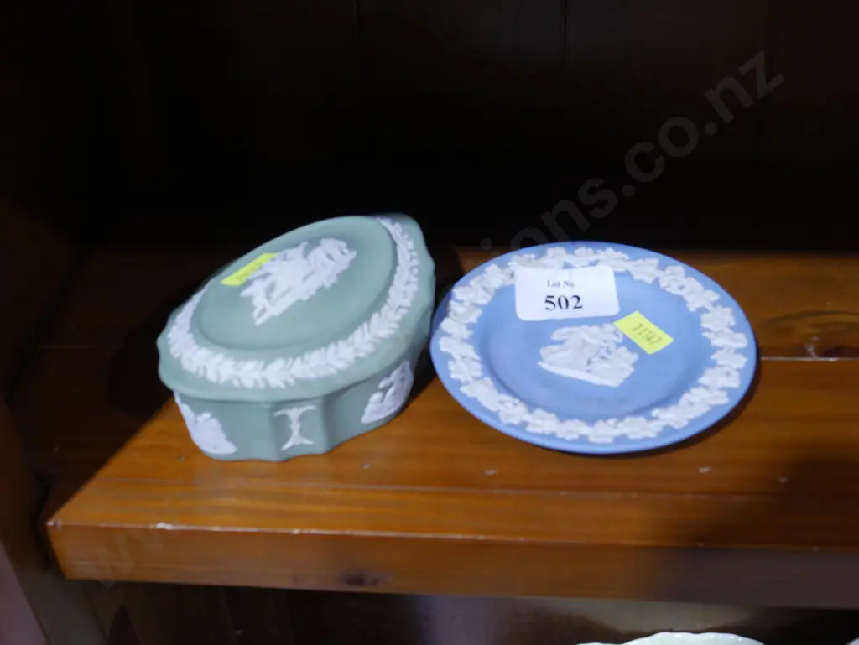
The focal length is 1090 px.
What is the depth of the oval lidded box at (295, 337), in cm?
39.3
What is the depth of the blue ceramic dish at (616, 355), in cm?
39.4
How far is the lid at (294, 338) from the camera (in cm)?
38.4
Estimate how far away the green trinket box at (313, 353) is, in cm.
39.3
